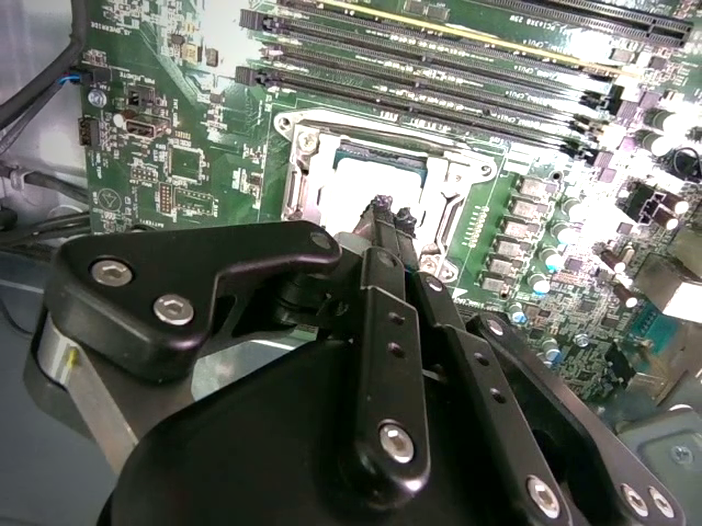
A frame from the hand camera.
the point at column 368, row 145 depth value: 0.193 metres
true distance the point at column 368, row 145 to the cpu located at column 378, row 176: 0.015 metres
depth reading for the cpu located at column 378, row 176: 0.196 metres
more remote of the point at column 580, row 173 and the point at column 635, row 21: the point at column 580, row 173
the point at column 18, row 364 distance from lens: 0.201 metres
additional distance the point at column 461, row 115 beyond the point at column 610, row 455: 0.102 metres
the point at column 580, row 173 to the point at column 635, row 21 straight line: 0.061 metres
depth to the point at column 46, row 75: 0.167 metres
